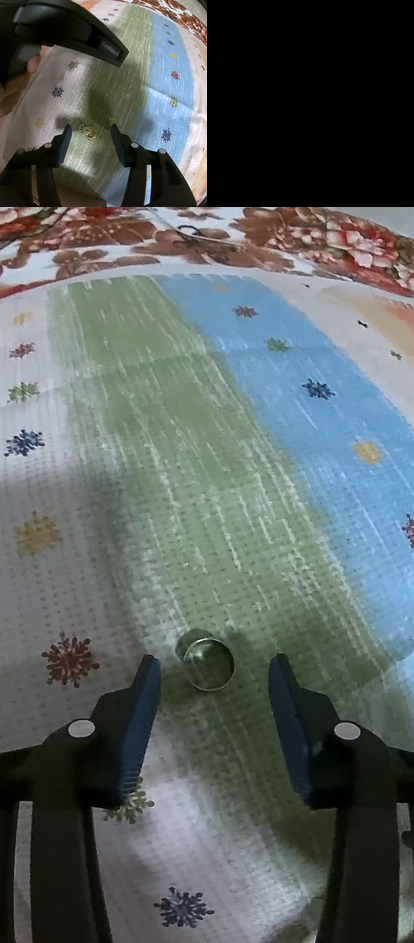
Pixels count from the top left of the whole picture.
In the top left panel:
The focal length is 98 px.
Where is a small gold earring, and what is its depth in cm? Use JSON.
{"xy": [88, 132], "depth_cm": 13.1}
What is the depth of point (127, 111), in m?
0.133
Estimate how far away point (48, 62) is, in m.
0.177
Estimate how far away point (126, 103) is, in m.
0.137
